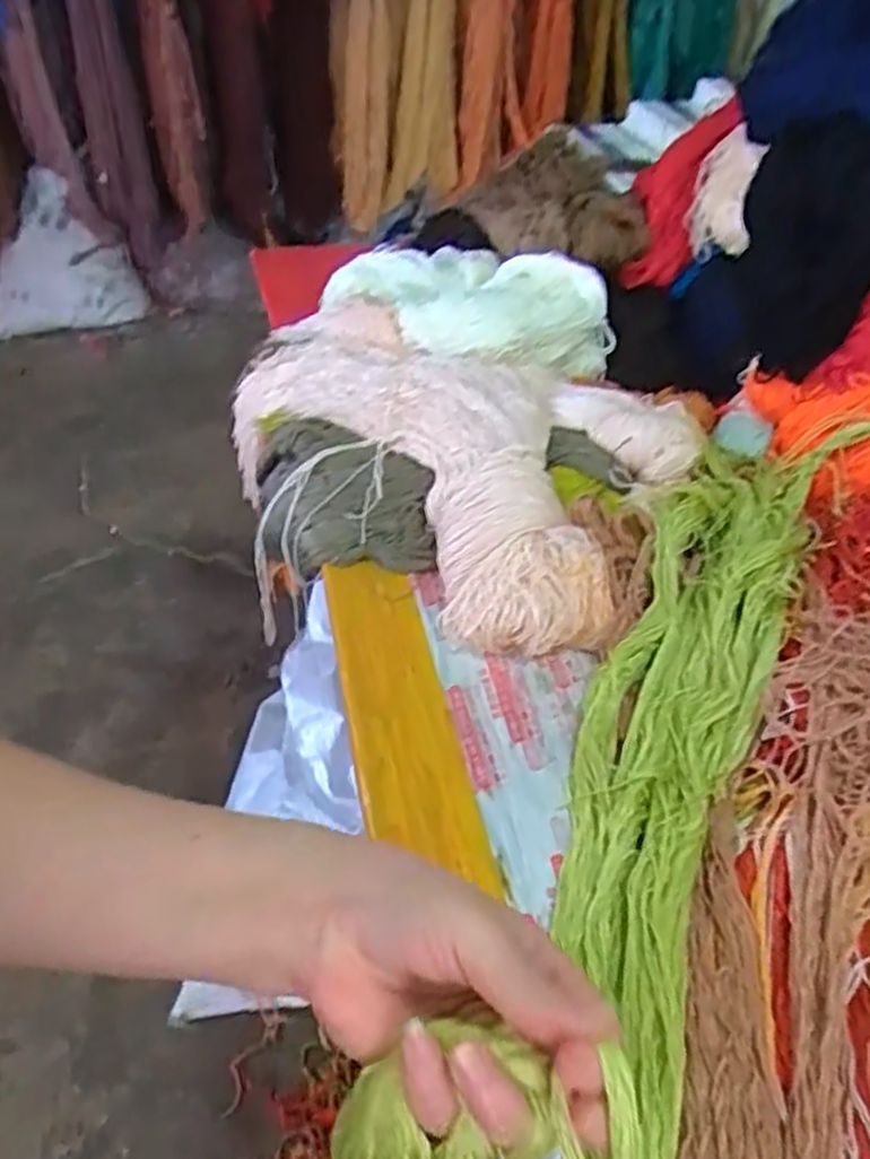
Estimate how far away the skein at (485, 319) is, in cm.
82.9
